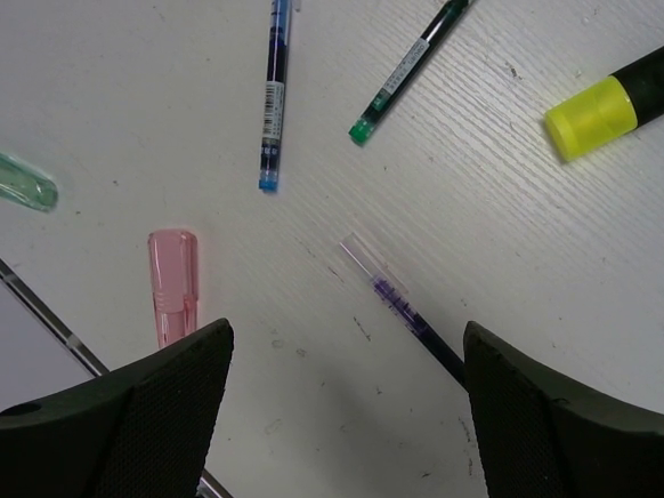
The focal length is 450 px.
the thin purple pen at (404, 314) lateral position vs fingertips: Right by 3 cm
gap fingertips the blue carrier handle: Not found
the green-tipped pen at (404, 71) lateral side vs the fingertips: Right
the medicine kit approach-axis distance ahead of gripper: Not in view
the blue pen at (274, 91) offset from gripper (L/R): Left by 4 cm
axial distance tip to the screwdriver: No screwdriver in view
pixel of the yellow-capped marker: (638, 98)
